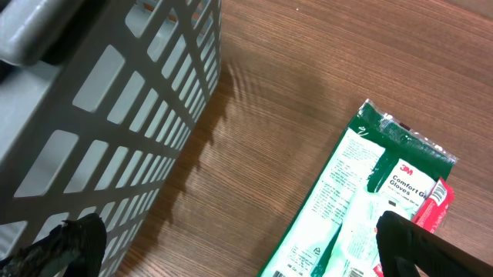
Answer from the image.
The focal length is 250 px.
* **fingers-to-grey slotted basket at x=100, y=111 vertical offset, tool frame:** up: 1.3 in
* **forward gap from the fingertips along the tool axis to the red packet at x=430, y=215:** 6.0 in
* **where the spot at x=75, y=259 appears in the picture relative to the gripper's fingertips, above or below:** below
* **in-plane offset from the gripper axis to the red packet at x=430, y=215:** right: 8.5 in, down: 5.3 in
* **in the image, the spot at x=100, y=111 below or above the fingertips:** above
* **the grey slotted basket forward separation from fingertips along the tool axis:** 1.6 in
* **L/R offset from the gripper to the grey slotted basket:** left: 2.7 in
